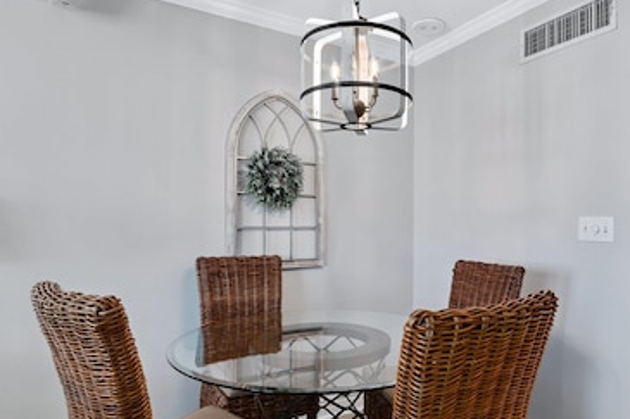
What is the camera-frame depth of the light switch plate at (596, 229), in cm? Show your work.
Opposite edges: (577, 229), (615, 229)
Physical size across the view: about 17.5 cm
Size in pixels = 615 - 577 = 38 px
Focal length: about 460 px
Distance = focal length * physical size / size in pixels = 460 * 17.5 / 38 = 211.8 cm
